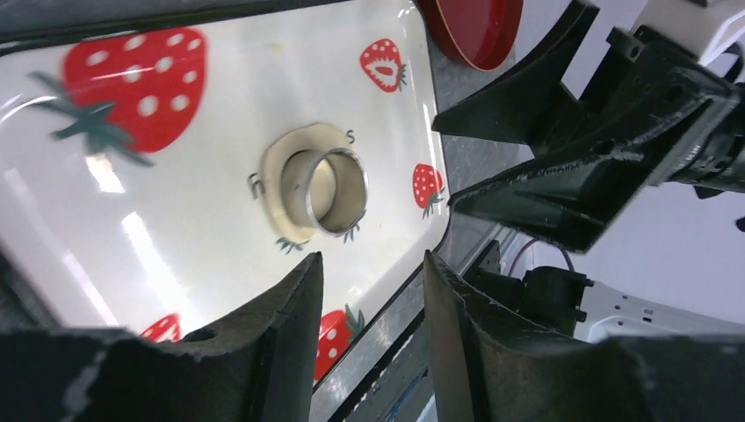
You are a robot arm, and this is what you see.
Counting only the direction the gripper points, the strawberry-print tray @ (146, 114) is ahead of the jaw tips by 8.0 centimetres.
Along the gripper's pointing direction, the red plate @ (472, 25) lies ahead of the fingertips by 39.5 centimetres.
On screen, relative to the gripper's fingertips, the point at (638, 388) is lower.
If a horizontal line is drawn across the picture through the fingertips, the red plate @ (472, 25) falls above it.
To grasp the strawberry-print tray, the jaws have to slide left.
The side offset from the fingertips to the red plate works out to 11.9 centimetres to the right.
